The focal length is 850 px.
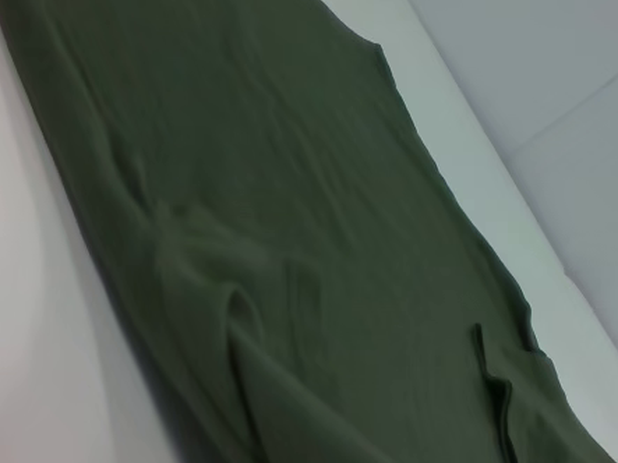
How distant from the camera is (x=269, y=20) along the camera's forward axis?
0.653 meters

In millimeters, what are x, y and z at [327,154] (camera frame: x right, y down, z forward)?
(12, -51, 564)

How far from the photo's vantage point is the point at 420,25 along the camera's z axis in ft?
4.124

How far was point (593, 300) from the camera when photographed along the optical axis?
3.271ft

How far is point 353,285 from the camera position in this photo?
466mm

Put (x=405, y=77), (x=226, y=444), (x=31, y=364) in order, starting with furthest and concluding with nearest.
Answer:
1. (x=405, y=77)
2. (x=226, y=444)
3. (x=31, y=364)

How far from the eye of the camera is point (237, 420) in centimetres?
29.1

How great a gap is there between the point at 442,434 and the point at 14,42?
27.7 centimetres

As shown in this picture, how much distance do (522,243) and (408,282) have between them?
41.5cm

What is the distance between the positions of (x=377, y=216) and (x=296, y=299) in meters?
0.178

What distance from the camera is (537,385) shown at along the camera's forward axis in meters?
0.592

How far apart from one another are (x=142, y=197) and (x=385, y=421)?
0.509 ft

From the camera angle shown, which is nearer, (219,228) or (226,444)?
(226,444)

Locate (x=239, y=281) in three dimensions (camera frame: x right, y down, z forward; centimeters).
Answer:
(-3.0, 2.1, 36.4)

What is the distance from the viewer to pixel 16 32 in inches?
14.14

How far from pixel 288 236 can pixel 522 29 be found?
2.762 ft

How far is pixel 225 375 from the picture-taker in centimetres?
29.5

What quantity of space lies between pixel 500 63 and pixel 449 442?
84.1 centimetres

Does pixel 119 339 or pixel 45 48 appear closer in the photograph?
pixel 119 339

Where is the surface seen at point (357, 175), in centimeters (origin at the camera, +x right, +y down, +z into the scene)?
(3.4, -3.9, 58.7)

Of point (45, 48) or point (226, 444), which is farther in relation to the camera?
point (45, 48)

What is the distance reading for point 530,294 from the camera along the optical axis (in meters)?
0.801

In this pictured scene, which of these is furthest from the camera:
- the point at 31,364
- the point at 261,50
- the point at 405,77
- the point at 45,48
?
the point at 405,77
